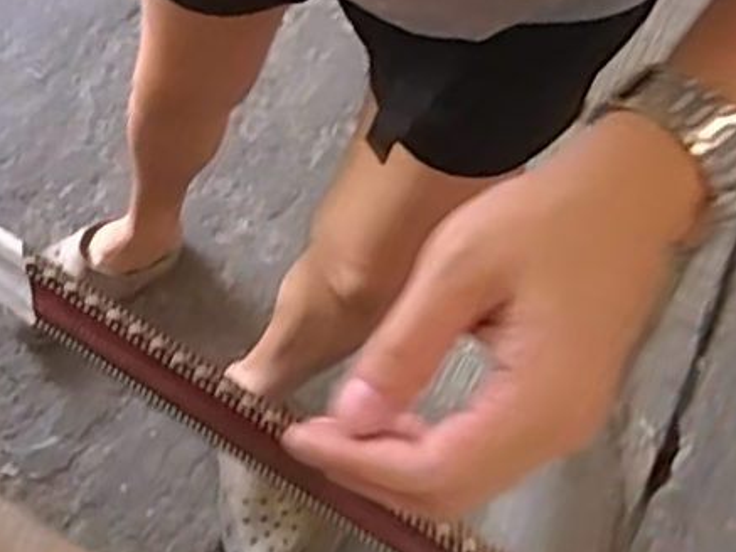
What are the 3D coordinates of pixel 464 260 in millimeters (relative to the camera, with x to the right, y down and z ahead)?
(26, -5, 311)

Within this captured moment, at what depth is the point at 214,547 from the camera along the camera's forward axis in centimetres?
112.0

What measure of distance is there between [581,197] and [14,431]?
3.136 feet

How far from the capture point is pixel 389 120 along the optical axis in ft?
2.06

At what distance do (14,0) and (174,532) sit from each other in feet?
2.65

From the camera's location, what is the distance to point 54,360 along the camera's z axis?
1.13m

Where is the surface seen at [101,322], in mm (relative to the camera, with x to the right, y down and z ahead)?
(-114, 20, 393)

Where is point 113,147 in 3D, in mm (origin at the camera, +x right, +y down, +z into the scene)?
(-354, -179, 1281)

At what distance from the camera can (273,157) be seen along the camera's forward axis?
4.369ft

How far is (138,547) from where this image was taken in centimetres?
109.7

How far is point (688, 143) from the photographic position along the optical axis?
33.2 centimetres

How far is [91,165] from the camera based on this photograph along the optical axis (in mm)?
1262

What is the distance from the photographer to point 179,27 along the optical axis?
70.4 centimetres

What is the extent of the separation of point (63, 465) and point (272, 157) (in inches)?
20.04

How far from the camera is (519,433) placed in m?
0.30

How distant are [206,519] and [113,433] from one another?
0.498 ft

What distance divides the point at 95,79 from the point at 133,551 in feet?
2.14

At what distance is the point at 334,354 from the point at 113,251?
36.6 centimetres
